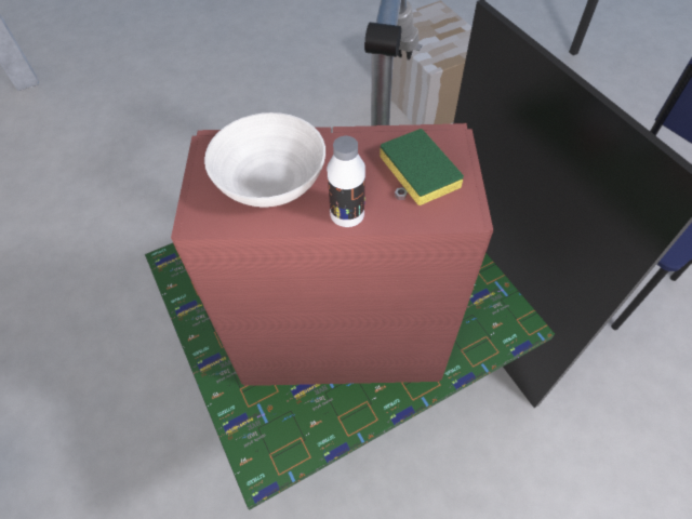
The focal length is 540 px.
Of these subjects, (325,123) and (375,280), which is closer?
(375,280)

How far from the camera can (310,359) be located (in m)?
1.08

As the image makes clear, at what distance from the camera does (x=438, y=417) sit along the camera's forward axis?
6.363 feet

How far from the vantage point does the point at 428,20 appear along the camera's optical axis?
269.7 cm

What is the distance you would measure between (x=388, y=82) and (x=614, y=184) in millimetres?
541

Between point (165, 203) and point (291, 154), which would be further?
point (165, 203)

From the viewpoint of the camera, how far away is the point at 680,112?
186.3cm

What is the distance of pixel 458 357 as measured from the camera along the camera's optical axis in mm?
1217

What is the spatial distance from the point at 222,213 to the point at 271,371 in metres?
0.47

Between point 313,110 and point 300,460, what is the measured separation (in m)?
2.15

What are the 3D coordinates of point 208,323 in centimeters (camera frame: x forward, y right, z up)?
(127.6, -32.8, -15.3)

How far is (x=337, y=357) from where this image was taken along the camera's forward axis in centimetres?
106.9

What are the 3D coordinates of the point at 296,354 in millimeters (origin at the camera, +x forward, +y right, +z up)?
(1053, -97, -186)

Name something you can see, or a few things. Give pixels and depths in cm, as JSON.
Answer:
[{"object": "sponge", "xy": [421, 167], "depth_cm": 76.9}, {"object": "bowl", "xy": [265, 159], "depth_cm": 81.1}, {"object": "bottle", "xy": [346, 183], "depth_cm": 66.9}]

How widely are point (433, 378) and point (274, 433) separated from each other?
1.179 ft

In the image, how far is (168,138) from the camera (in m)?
2.78

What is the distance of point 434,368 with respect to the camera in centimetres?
112.3

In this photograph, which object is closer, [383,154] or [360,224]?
[360,224]
